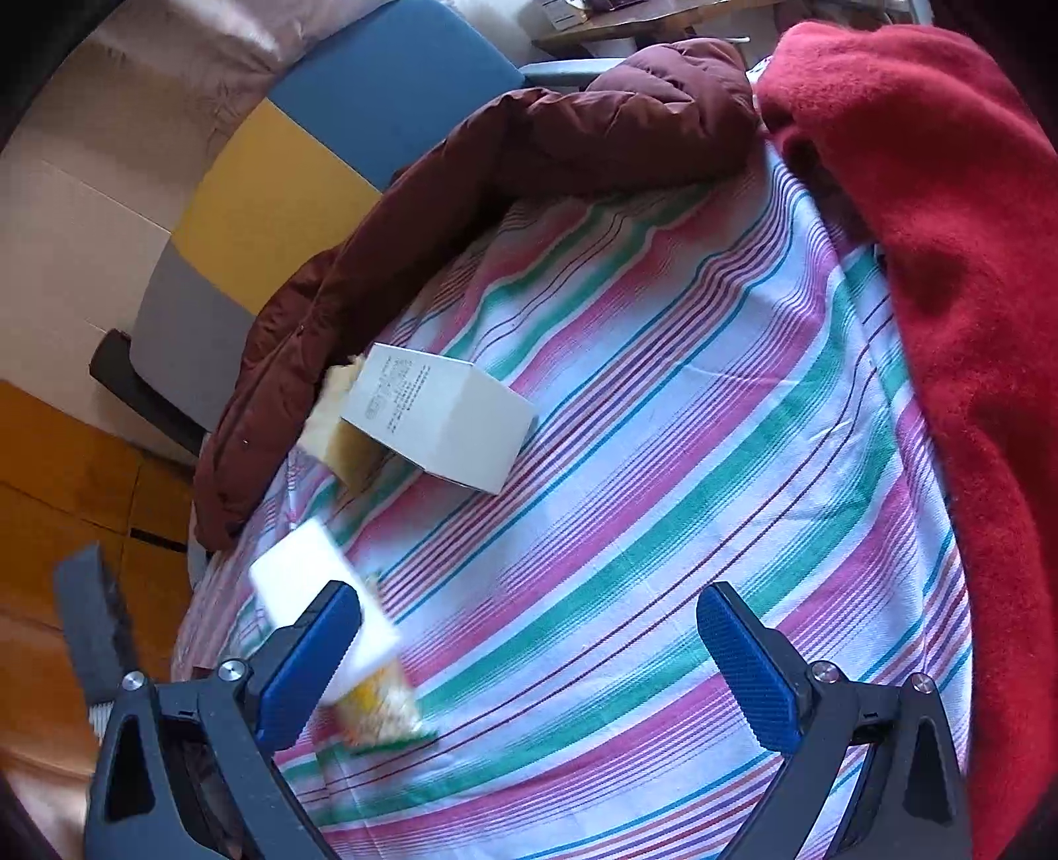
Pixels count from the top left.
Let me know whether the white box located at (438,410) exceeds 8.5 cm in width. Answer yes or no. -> No.
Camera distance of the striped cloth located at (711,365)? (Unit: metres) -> Approx. 0.167 m.
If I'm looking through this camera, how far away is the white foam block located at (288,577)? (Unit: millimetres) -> Approx. 170 mm.
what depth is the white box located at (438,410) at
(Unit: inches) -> Approx. 6.8 in.
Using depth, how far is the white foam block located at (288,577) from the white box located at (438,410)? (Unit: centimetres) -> Approx. 11.2 cm.
